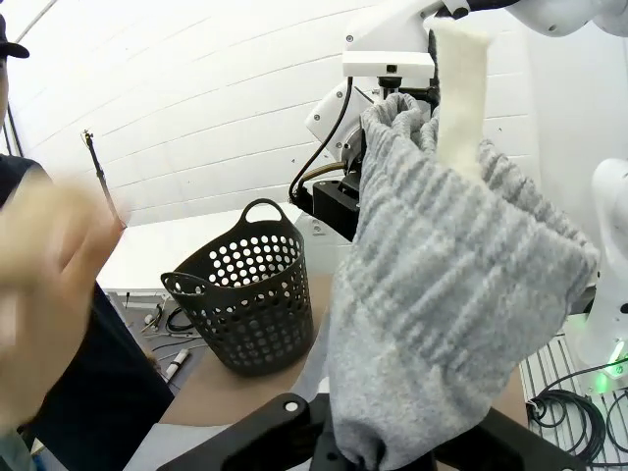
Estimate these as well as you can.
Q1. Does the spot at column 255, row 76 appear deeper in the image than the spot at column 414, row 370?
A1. yes

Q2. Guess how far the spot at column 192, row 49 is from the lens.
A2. Somewhere near 150 cm.

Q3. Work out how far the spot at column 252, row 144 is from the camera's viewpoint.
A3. Maybe 169 cm.

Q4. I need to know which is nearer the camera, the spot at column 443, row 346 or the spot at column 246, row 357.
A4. Pretty sure it's the spot at column 443, row 346.

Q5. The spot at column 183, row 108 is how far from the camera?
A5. Somewhere near 168 cm.

